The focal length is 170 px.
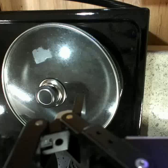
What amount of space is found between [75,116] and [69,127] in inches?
0.46

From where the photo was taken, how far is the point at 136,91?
399mm

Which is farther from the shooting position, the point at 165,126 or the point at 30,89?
the point at 165,126

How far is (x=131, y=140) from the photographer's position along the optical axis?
94 mm

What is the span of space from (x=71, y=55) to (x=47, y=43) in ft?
0.179

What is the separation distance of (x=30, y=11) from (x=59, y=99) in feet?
0.798

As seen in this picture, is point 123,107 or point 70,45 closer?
point 70,45

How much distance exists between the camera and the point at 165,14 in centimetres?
110.5

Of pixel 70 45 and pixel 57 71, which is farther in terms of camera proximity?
pixel 57 71

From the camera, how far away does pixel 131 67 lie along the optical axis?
1.277 ft

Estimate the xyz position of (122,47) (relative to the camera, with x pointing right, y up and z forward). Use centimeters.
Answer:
(8.8, 8.3, 38.6)

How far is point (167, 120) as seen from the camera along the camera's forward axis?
0.452 m

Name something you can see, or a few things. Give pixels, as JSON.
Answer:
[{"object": "glass-lidded pan", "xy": [81, 62]}]

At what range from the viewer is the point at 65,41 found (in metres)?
0.352

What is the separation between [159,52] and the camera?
417mm

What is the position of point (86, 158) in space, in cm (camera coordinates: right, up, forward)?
(0.2, -4.3, 9.9)

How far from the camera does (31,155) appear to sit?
0.275 ft
